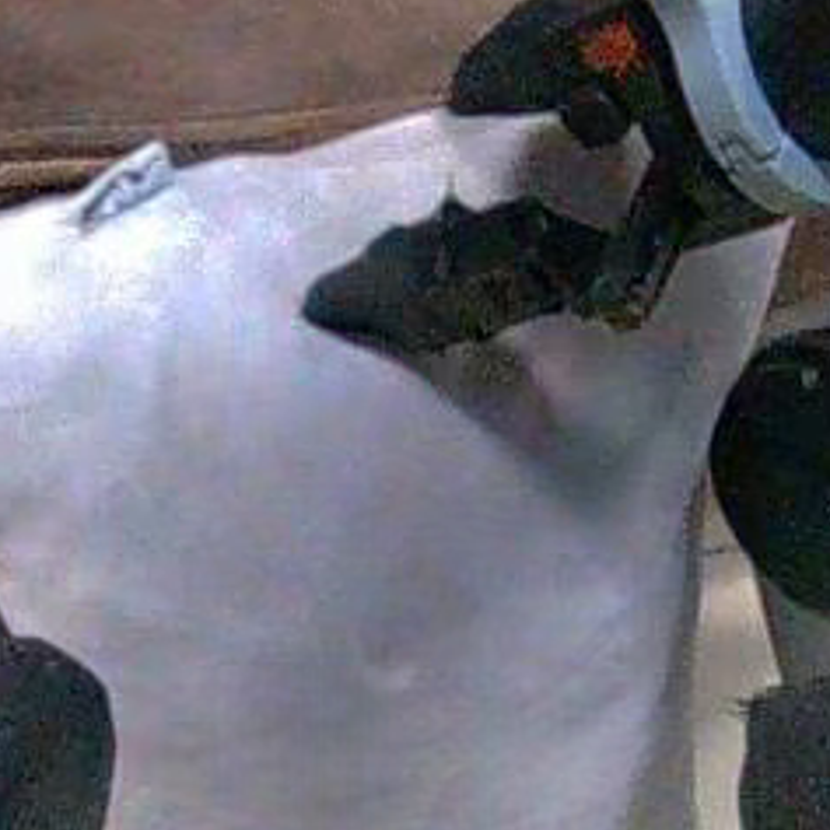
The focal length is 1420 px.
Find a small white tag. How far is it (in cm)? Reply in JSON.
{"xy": [131, 180], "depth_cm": 34.2}
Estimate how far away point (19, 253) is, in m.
0.339
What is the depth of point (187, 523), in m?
0.359
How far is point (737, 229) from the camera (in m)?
0.304
